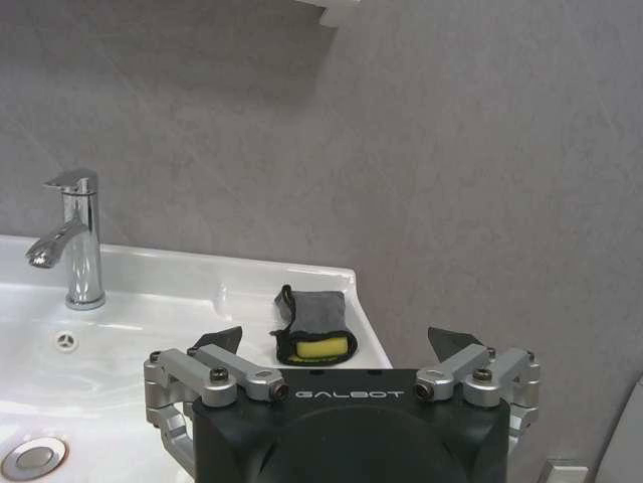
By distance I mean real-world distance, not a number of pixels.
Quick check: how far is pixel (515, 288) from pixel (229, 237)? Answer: 21.2 in
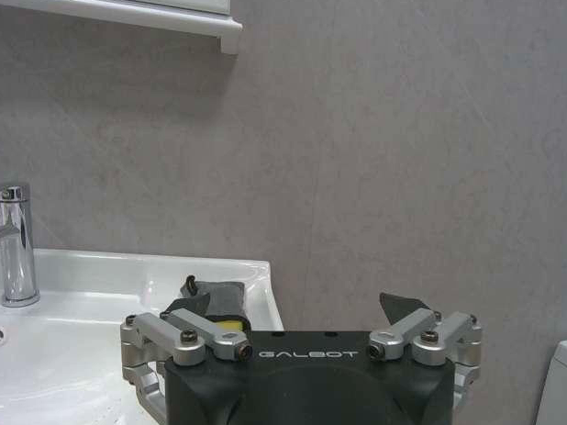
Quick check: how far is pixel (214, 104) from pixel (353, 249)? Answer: 14.9 in
